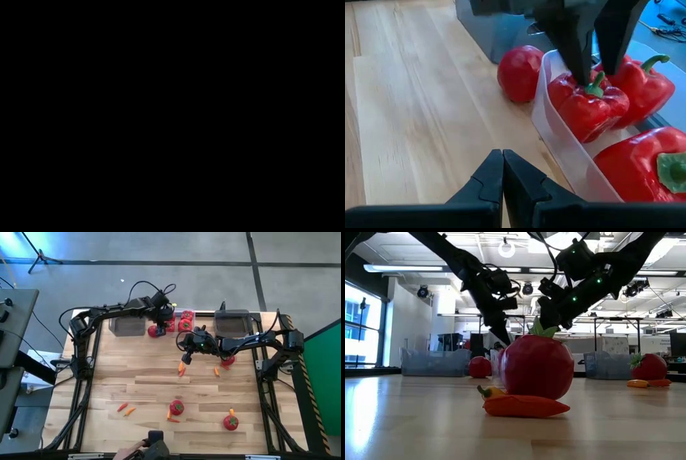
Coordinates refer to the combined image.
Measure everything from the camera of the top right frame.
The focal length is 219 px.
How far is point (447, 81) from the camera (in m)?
0.299
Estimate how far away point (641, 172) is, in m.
0.149
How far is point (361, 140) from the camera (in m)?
0.231
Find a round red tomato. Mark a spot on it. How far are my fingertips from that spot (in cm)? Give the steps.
Where the fingertips would meet: at (506, 159), depth ≈ 10.9 cm
Round red tomato: at (520, 72), depth ≈ 25.0 cm
Forward = object depth - fingertip depth = 25.0 - 10.9 = 14.1 cm
Right of the fingertips ≈ 3.1 cm
Down from the fingertips ≈ -7.5 cm
Distance = √(forward² + right² + down²) = √(14.1² + 3.1² + (-7.5)²) = 16.3 cm
